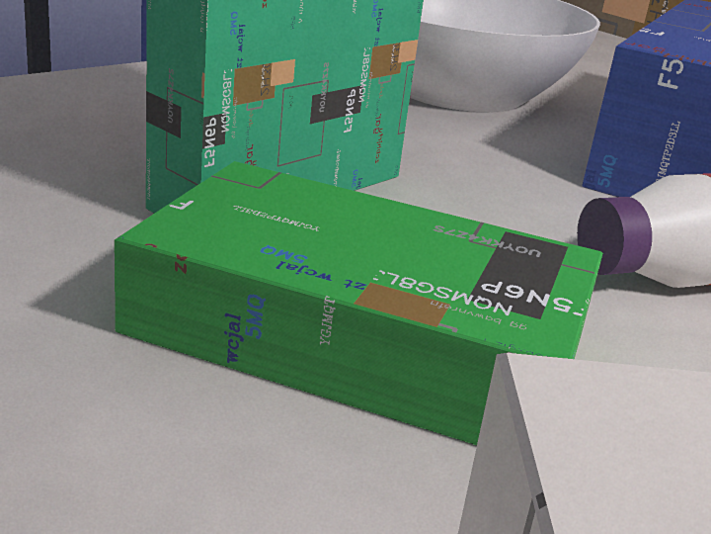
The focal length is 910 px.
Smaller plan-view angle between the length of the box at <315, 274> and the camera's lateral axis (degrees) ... 20
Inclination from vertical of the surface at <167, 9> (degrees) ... 0
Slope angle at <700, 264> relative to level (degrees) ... 80
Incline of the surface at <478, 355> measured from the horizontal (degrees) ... 90
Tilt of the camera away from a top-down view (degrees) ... 63
